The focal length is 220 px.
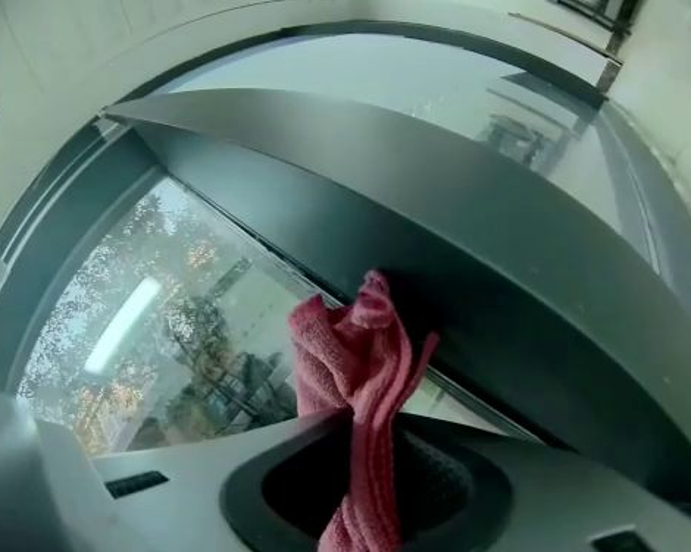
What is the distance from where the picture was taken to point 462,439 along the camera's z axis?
0.194 ft

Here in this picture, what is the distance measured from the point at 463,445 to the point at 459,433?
0.033ft

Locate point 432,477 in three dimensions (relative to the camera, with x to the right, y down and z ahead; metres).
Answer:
(0.030, 0.073, 0.057)

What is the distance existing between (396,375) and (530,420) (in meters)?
0.104

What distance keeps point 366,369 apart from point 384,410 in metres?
0.021

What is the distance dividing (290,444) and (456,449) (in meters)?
0.055

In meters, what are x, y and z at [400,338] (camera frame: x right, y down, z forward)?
(0.026, 0.029, 0.099)

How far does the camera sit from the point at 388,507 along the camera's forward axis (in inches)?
2.72

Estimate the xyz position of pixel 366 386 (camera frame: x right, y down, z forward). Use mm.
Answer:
(9, 50, 93)

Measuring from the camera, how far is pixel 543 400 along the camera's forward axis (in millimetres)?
86

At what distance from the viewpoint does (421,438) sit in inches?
2.61

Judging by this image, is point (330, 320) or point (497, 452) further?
point (330, 320)

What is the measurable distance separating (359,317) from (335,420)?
0.047 metres

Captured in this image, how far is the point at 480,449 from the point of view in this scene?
5.0cm

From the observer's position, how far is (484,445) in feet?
0.172

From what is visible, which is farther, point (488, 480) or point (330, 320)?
point (330, 320)

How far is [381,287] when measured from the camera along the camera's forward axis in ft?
0.351

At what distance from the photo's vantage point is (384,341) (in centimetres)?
10.0

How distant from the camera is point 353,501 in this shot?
0.073 m

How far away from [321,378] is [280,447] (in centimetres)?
4.7
